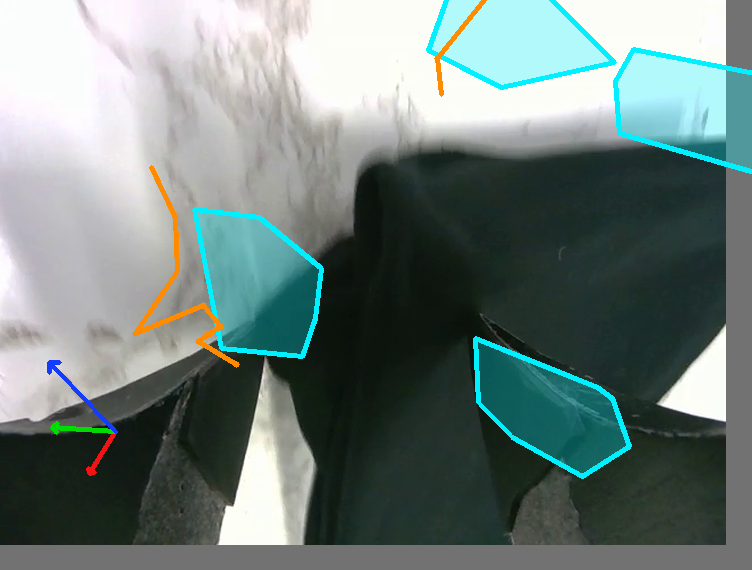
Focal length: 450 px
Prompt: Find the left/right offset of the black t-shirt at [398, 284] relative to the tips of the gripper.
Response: right 0.012 m

